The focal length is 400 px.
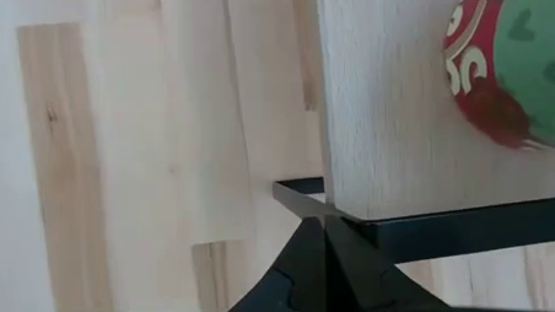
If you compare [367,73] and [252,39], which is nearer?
[367,73]

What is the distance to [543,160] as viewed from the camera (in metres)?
0.13

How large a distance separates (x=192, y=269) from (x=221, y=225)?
0.115ft

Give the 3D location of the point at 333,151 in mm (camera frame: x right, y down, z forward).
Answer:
(17, -1, 125)

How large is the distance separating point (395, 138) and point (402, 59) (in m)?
0.03

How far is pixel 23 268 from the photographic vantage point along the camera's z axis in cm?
24.9

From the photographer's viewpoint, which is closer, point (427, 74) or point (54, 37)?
point (427, 74)

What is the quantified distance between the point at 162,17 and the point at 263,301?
24.5 centimetres

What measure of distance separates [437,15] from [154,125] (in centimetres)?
19.1

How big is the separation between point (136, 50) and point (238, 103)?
7.4cm

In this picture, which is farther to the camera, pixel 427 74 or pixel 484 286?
pixel 484 286

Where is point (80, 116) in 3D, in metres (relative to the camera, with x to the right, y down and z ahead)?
(-0.127, -0.025, 0.257)

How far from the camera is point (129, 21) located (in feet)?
0.86

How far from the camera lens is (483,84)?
0.11 metres

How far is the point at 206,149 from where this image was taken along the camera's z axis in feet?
0.88

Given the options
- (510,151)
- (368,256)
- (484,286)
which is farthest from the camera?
(484,286)

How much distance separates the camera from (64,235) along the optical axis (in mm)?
253

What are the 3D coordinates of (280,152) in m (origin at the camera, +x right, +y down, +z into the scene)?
(0.002, -0.002, 0.274)

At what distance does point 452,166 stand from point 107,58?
223mm

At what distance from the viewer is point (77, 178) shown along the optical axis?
255mm

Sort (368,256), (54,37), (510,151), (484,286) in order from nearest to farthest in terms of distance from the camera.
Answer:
(368,256) → (510,151) → (54,37) → (484,286)

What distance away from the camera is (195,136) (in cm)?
26.7

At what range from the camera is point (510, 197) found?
125 millimetres
